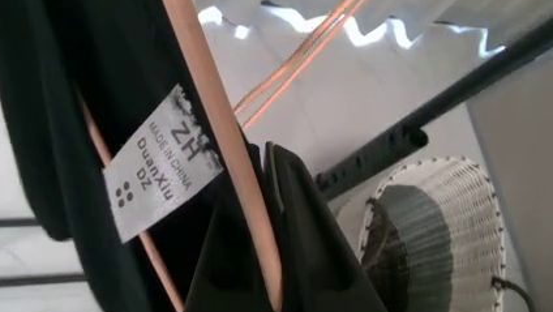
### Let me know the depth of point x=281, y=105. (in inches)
approx. 52.3 inches

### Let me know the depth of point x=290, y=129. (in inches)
approx. 51.8 inches

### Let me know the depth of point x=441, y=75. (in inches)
approx. 62.5 inches

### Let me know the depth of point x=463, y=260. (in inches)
approx. 37.5 inches

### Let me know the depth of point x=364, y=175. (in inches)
approx. 24.2 inches

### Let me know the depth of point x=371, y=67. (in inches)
approx. 58.5 inches

